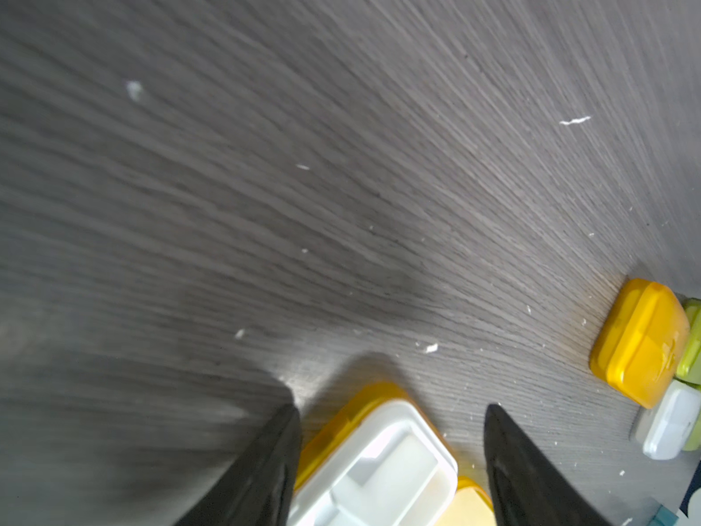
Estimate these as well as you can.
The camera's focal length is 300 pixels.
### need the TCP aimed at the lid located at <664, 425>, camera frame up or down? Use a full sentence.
For the jaws to point directly at the lid located at <664, 425>, the camera frame direction is down.

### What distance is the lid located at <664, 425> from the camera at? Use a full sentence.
The z-distance from the camera to the lid located at <664, 425> is 0.264 m.

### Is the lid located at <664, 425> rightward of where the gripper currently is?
Yes.

